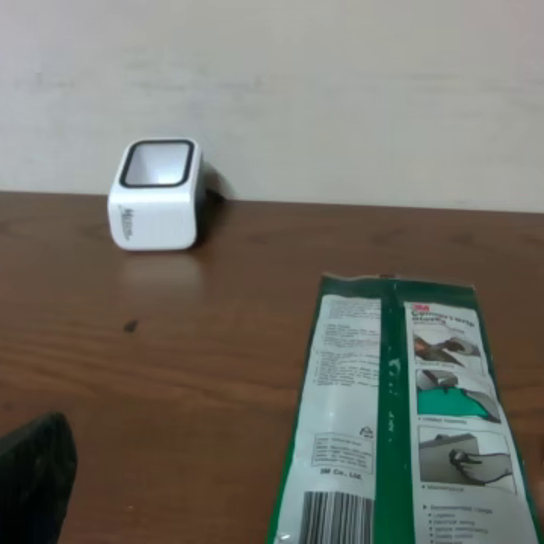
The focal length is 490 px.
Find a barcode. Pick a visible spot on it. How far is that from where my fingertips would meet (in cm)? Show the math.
Where the fingertips would meet: pixel (310, 450), depth ≈ 9.5 cm
Barcode: pixel (337, 513), depth ≈ 24.6 cm
Ahead = object depth − fingertip depth = 24.6 − 9.5 = 15.1 cm
Right of the fingertips ≈ 1.3 cm
Down from the fingertips ≈ 8.7 cm
Straight-line distance = √(ahead² + right² + down²) = √(15.1² + 1.3² + 8.7²) = 17.5 cm
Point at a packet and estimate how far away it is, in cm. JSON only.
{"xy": [404, 470], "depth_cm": 26.8}
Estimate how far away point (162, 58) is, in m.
0.565
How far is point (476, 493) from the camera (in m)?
0.255
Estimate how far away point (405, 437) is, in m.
0.288
